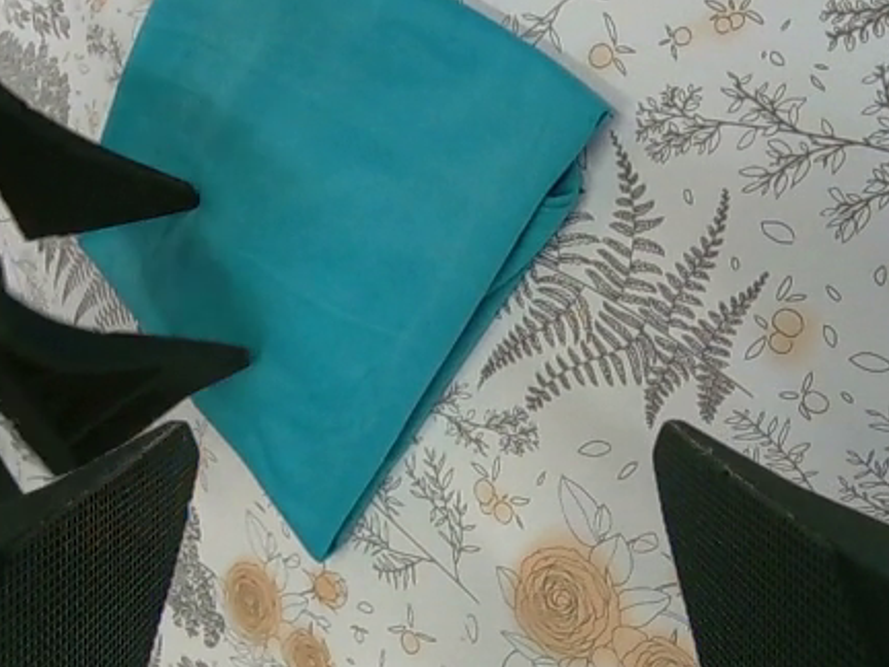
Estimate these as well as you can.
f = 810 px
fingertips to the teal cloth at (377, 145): 7.2 in
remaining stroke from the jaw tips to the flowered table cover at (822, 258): 3.3 in
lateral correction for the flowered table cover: right by 4.4 in
